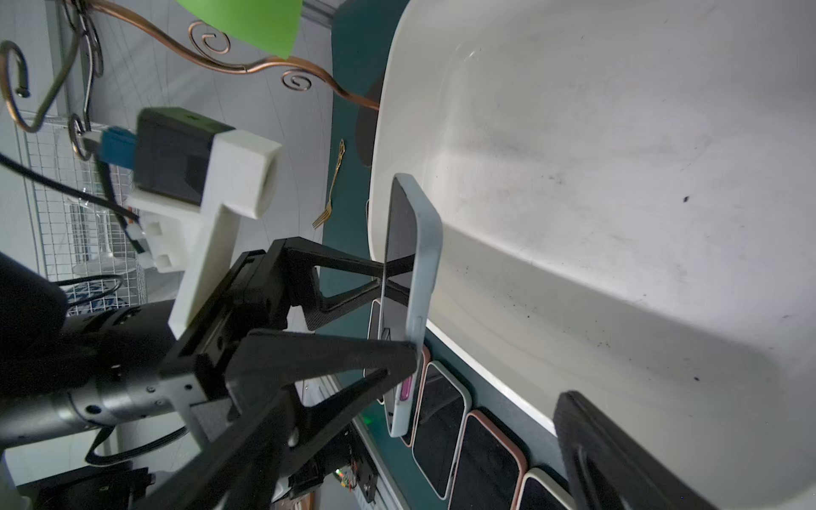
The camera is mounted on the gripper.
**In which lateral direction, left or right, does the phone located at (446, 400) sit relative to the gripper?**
right

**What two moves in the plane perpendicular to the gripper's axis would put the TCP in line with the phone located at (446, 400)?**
Shift 35 millimeters right and 220 millimeters down.

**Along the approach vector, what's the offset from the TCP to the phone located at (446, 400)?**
Close to 171 millimeters.

